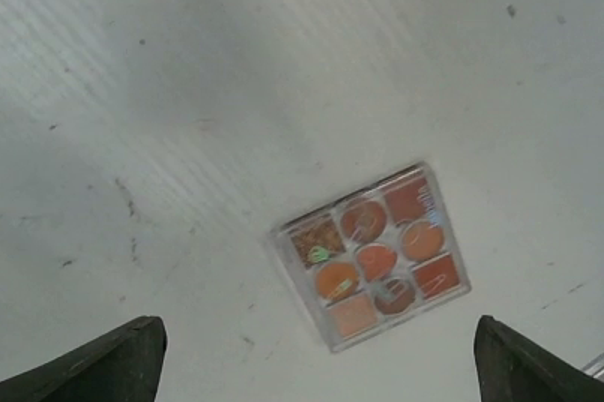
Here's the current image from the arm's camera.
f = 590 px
Query: Work out how far the mauve palette is from the camera's viewpoint.
(1) 41.2cm
(2) 25.0cm
Result: 2
Query: How wide is the mauve palette where the fingers would close on it?
(1) 41.3cm
(2) 22.9cm
(3) 7.1cm
(4) 12.7cm
Result: 3
